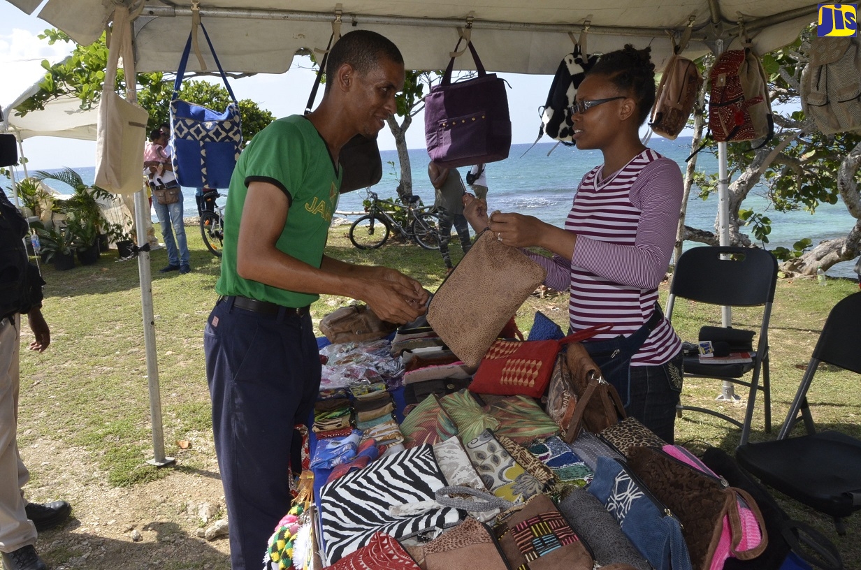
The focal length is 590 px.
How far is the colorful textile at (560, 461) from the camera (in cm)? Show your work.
Edge pixels: (536, 442), (583, 487)
Actual span ≈ 18.6 cm
Apparent span = √((583 − 536)² + (487 − 442)²) = 65 px
Depth = focal length × actual span ÷ apparent span = 590 × 18.6 ÷ 65 = 168.8 cm
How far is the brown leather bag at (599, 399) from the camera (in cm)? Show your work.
Edge pixels: (570, 343), (570, 443)
Actual span ≈ 32.0 cm
Apparent span = 443 − 343 = 100 px
Depth = focal length × actual span ÷ apparent span = 590 × 32.0 ÷ 100 = 188.8 cm
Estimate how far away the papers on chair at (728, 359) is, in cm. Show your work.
Edge pixels: (698, 359), (751, 357)
Actual span ≈ 34.3 cm
Apparent span = √((751 − 698)² + (359 − 357)²) = 53 px
Depth = focal length × actual span ÷ apparent span = 590 × 34.3 ÷ 53 = 381.8 cm
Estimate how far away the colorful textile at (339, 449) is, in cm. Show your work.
Edge pixels: (310, 468), (361, 432)
Actual span ≈ 20.5 cm
Apparent span = √((361 − 310)² + (468 − 432)²) = 62 px
Depth = focal length × actual span ÷ apparent span = 590 × 20.5 ÷ 62 = 195.1 cm
